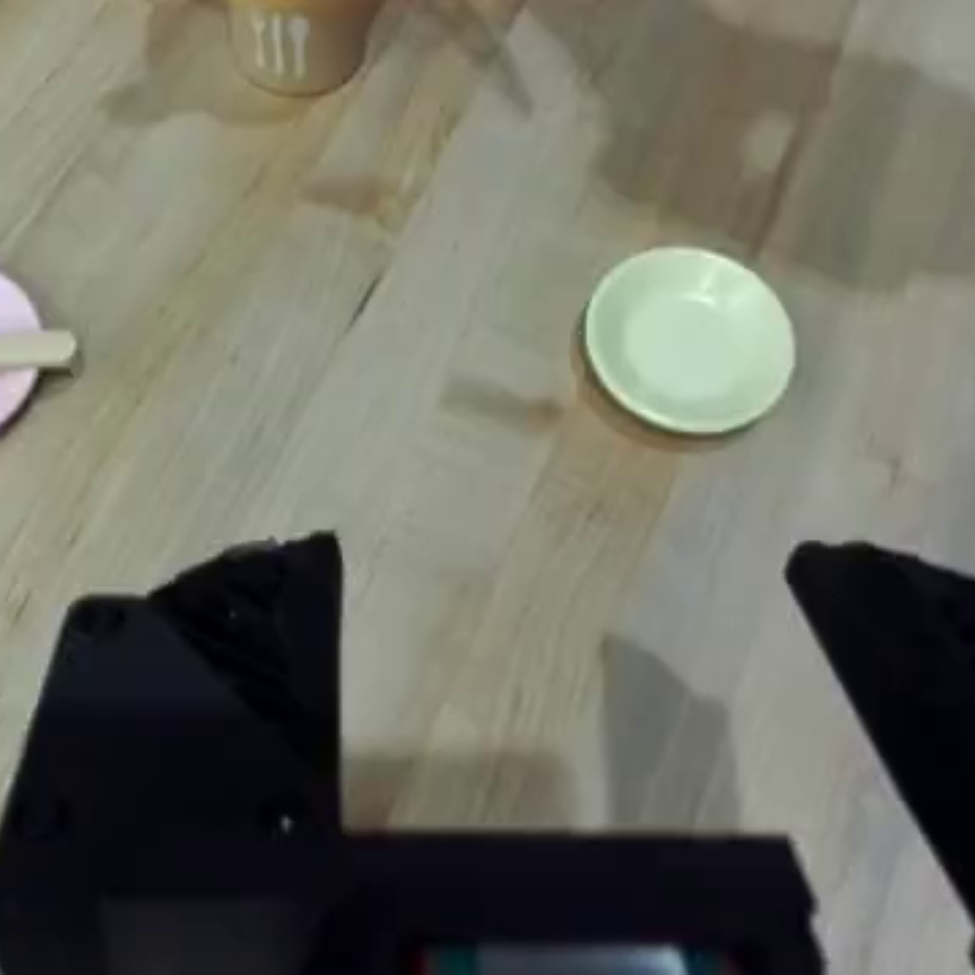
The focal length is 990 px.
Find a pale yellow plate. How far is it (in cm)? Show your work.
Location: (688, 332)
Edges: (595, 293), (784, 388)
Size in pixels = sqrt((784 - 595)^2 + (388 - 293)^2) = 212 px
Actual size ≈ 7.9 cm
Depth = focal length * actual size / size in pixels = 990 * 7.9 / 212 = 36.9 cm
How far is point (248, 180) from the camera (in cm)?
41.1
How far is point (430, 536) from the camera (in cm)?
35.9
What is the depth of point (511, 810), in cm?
32.7
